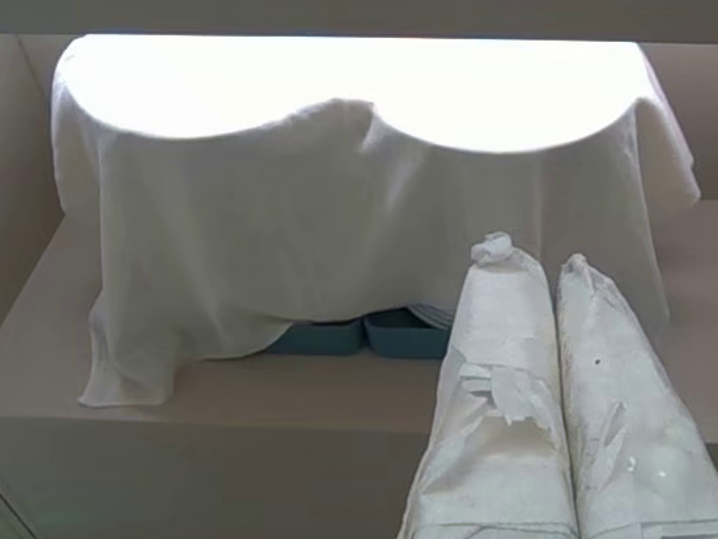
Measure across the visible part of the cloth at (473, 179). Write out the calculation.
Physical span ≈ 51.6 cm
Edge pixels: (97, 222), (691, 155)
Apparent span = √((691 - 97)² + (222 - 155)²) = 598 px
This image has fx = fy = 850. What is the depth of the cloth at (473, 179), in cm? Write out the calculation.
Distance from the camera = focal length · physical span / apparent span = 850 · 51.6 / 598 = 73.3 cm
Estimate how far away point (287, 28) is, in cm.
47.5
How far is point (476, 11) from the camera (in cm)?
46.1
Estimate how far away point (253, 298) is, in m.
0.765
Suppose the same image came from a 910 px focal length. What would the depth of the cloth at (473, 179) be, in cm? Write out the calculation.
Distance from the camera = focal length · physical span / apparent span = 910 · 51.6 / 598 = 78.5 cm
